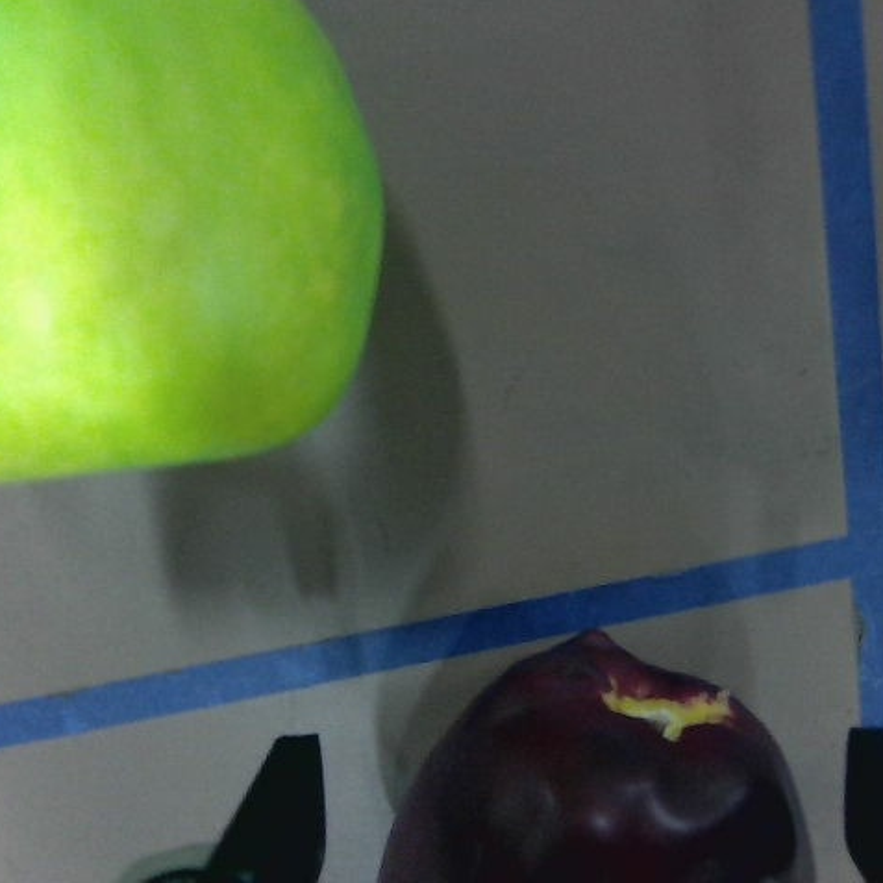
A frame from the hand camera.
<question>Determine the lateral and vertical displacement of the end effector required to align it with the lime green apple at pixel column 150, row 206 in the gripper's own frame.</question>
<answer>50 mm left and 90 mm up should do it.</answer>
<question>Which direction and how far sideways to align the fingertips with the dark maroon apple at pixel column 604, row 767?</question>
<answer>About 3 mm right, I think.</answer>
